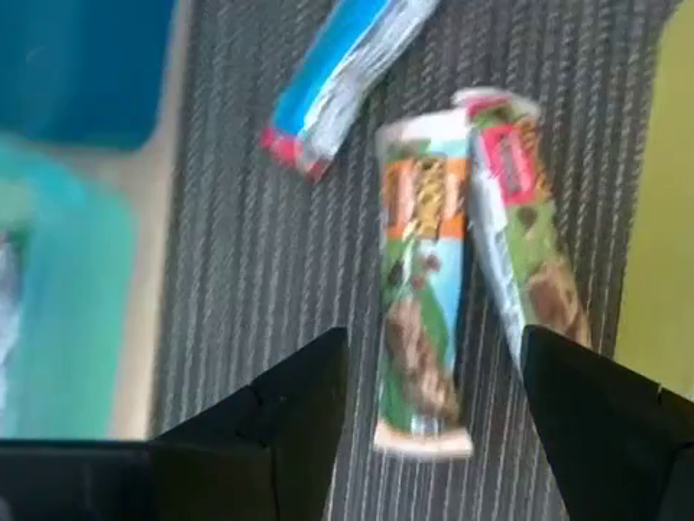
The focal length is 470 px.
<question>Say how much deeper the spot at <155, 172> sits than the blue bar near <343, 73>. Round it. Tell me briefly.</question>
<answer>3 centimeters.</answer>
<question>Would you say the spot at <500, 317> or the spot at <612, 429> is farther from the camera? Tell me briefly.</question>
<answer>The spot at <500, 317>, I'd say.</answer>
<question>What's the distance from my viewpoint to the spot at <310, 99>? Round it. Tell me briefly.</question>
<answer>Somewhere near 18 centimeters.</answer>
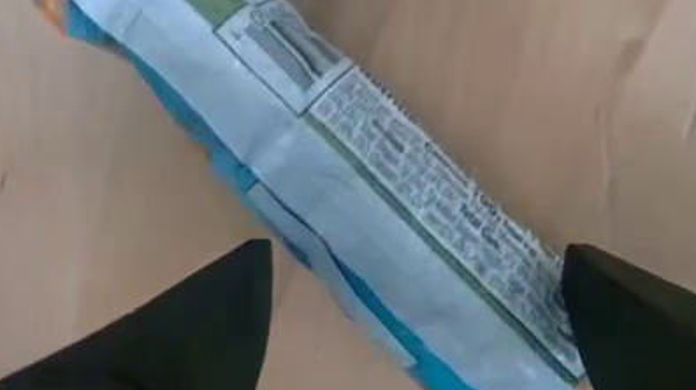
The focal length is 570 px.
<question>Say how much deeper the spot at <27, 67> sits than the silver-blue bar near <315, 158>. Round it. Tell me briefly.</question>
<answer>4 centimeters.</answer>
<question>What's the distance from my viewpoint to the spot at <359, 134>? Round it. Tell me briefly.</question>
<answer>Somewhere near 10 centimeters.</answer>
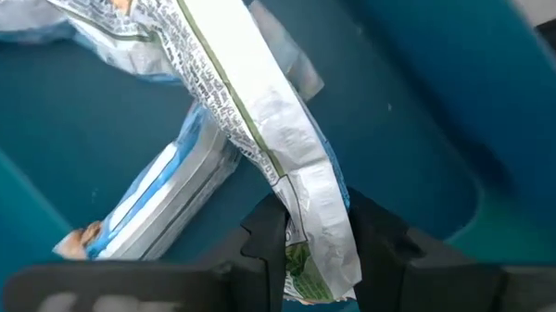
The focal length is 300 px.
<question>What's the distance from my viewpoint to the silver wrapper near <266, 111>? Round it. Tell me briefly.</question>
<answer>Somewhere near 8 centimeters.</answer>
